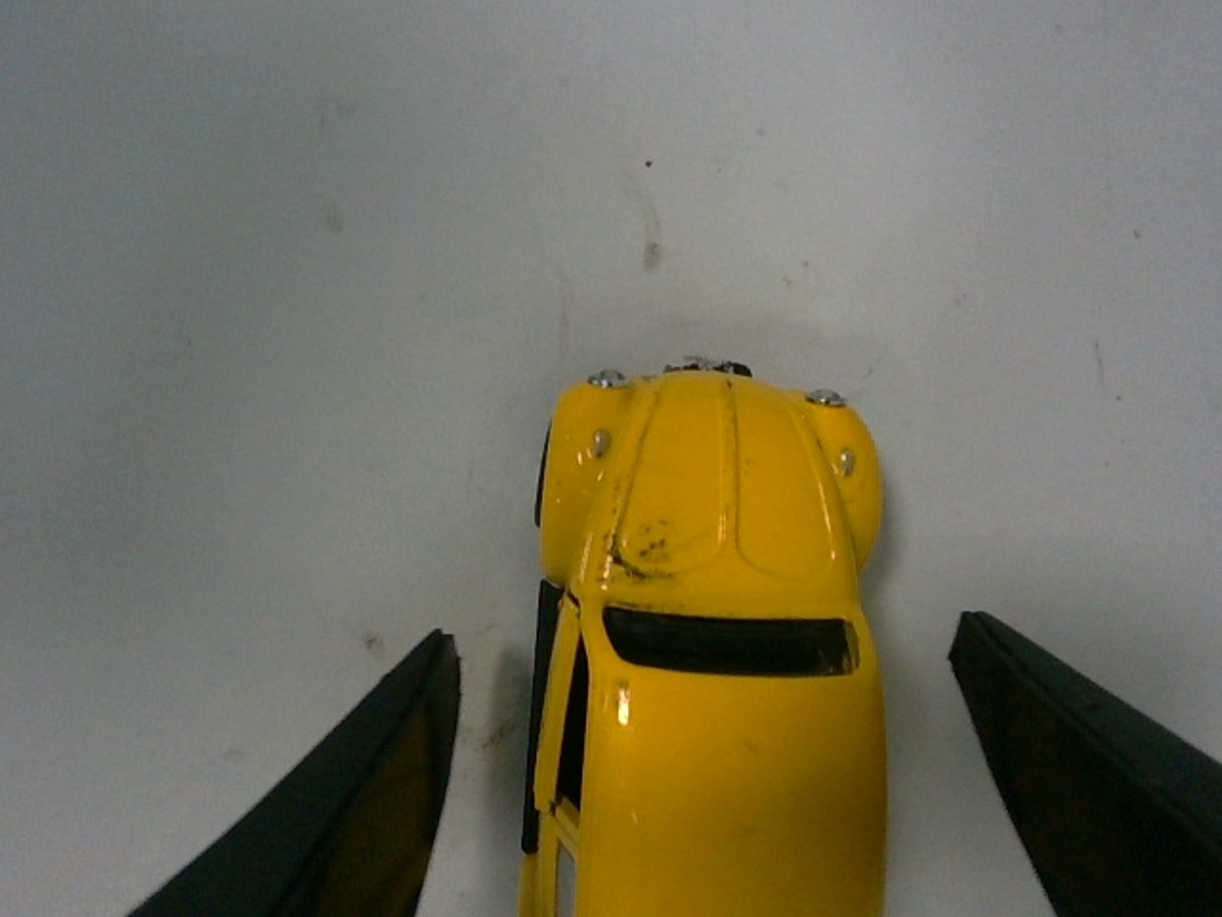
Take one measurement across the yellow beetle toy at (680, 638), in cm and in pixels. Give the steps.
Actual span ≈ 4.5 cm
Edges: (537, 638), (871, 638)
Span in pixels = 871 - 537 = 334 px
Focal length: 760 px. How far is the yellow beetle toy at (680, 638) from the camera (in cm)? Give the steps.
Distance = focal length · actual span / span in pixels = 760 · 4.5 / 334 = 10.2 cm
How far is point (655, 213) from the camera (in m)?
0.144
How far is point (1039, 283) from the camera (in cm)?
14.9
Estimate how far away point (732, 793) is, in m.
0.084
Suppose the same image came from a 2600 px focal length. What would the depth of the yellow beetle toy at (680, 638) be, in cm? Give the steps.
Distance = focal length · actual span / span in pixels = 2600 · 4.5 / 334 = 35.0 cm
